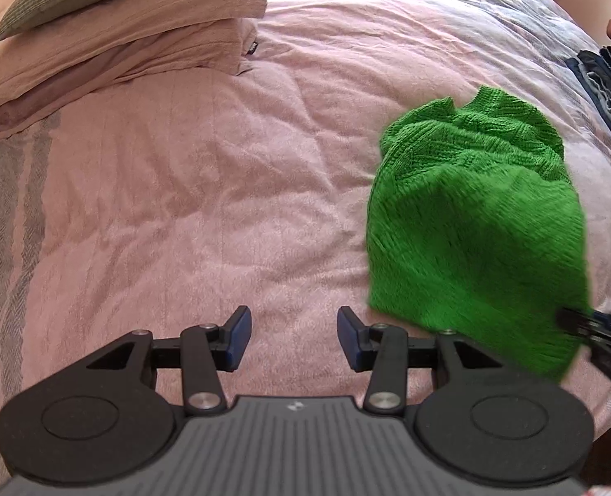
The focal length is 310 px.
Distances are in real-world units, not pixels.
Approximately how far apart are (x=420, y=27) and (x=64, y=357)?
827mm

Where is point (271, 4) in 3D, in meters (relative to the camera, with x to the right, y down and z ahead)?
(-0.069, -0.542, 0.523)

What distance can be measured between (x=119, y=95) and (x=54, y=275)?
33.0 cm

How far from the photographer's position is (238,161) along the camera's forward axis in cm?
36.8

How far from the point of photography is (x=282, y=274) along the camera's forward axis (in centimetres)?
31.7

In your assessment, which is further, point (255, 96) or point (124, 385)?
point (255, 96)

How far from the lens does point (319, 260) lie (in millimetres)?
332

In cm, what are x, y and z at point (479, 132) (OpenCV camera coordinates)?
(25.0, -16.1, 36.7)

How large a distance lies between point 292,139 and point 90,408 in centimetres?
38.6

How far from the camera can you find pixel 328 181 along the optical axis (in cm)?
37.3

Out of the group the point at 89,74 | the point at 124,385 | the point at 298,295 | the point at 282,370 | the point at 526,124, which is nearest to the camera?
the point at 124,385

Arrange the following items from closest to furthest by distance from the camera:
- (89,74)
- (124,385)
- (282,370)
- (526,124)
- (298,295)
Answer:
(124,385) < (282,370) < (298,295) < (526,124) < (89,74)

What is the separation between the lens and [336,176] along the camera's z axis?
374 millimetres

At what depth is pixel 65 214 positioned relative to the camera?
13.97 inches

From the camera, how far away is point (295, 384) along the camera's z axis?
269mm

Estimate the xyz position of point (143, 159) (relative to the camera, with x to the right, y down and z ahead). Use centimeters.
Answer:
(-23.0, -12.6, 38.2)

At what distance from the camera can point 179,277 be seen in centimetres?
31.7

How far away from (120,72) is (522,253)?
651 mm

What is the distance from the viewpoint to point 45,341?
28.3 centimetres

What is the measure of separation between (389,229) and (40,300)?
46.7 cm

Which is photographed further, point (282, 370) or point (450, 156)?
point (450, 156)

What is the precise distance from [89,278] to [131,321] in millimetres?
96
